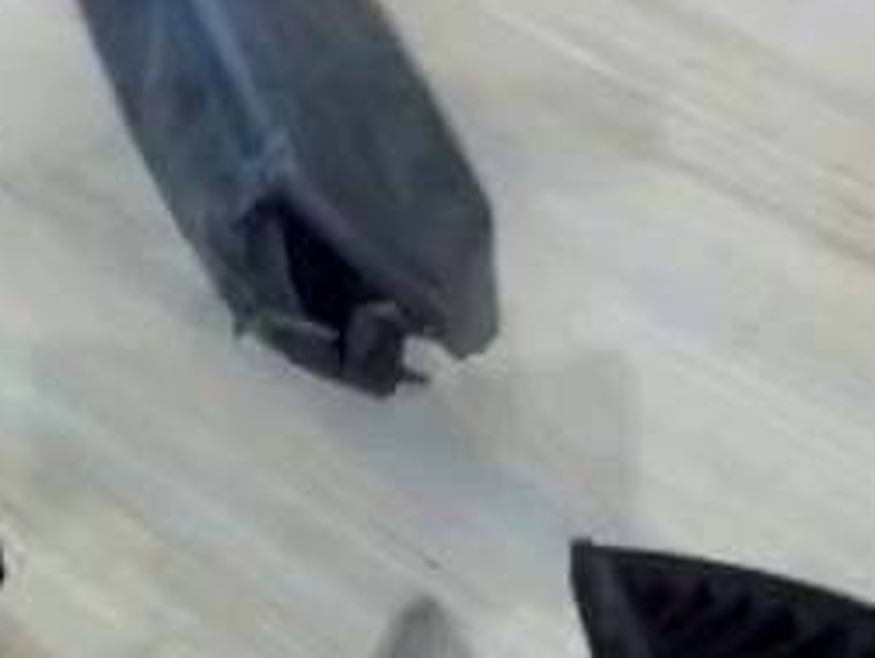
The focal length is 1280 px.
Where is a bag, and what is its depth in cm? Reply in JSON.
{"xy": [274, 92], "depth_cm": 33.1}
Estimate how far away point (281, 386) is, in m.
0.42
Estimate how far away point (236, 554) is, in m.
0.42
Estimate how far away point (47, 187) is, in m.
0.45
